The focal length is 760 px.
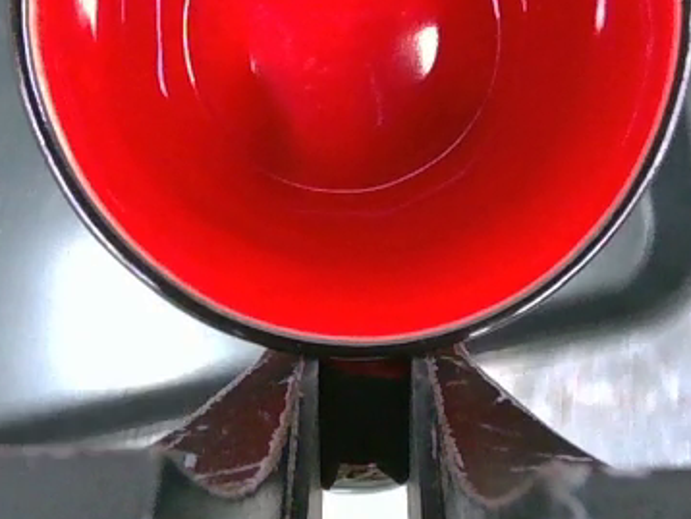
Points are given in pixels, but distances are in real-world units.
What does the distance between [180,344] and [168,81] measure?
0.191 metres

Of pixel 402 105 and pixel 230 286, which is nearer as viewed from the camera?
pixel 230 286

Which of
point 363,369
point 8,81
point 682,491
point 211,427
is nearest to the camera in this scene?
point 682,491

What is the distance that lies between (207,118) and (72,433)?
20.3 centimetres

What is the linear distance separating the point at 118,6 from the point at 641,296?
24.2cm

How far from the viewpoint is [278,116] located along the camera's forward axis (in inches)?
4.88

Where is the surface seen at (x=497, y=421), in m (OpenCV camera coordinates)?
(0.018, 0.019, 0.088)

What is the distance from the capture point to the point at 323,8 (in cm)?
12.1

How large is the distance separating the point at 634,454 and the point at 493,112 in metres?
0.234

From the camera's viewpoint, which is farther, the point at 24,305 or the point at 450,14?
the point at 24,305

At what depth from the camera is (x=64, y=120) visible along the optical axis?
9.5 centimetres

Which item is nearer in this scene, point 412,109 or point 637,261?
point 412,109

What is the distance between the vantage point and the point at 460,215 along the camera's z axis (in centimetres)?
11.6

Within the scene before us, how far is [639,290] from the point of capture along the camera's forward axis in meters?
0.292

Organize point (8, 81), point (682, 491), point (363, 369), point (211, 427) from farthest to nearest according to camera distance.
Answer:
point (8, 81), point (363, 369), point (211, 427), point (682, 491)

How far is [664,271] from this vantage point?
11.44 inches

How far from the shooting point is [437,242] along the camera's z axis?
114mm

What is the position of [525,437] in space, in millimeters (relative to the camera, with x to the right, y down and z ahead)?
(20, 19, 82)

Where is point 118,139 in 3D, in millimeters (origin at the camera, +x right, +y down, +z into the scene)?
(-31, -16, 104)

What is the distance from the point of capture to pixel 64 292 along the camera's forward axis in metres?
0.290

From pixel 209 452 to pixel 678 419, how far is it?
0.278 meters

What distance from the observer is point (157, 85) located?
114 millimetres
